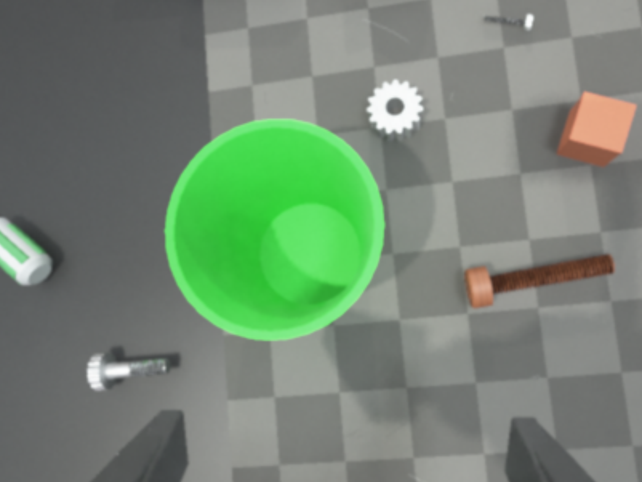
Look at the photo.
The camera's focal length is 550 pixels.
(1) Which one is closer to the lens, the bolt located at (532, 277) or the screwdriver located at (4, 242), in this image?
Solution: It's the bolt.
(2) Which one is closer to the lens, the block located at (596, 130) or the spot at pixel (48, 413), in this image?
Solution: It's the block located at (596, 130).
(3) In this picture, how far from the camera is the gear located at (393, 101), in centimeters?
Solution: Roughly 27.8 centimeters from the viewpoint.
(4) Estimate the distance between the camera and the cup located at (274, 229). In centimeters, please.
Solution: Estimated at 28.2 centimeters.
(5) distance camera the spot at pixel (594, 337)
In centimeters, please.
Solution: 25.4 centimeters, roughly.
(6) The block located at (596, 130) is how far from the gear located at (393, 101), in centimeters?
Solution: About 9.5 centimeters apart.
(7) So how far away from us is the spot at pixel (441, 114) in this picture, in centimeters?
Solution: Around 28.2 centimeters.
